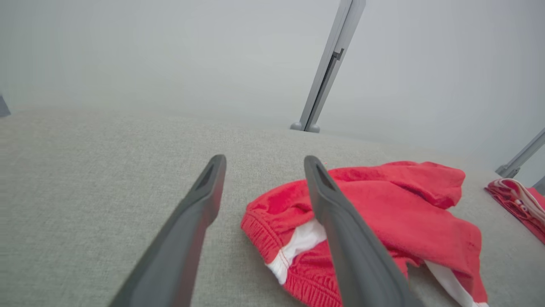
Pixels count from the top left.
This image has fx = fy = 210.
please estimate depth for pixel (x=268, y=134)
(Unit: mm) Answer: 405
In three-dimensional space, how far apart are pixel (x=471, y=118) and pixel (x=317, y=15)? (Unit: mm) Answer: 745
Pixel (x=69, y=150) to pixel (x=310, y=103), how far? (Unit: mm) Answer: 623
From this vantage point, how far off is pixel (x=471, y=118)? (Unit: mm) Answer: 800
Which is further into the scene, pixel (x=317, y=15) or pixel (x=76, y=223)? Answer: pixel (x=317, y=15)
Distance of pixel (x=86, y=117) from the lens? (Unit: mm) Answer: 346
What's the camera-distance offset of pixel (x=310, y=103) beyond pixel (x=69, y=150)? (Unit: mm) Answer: 453
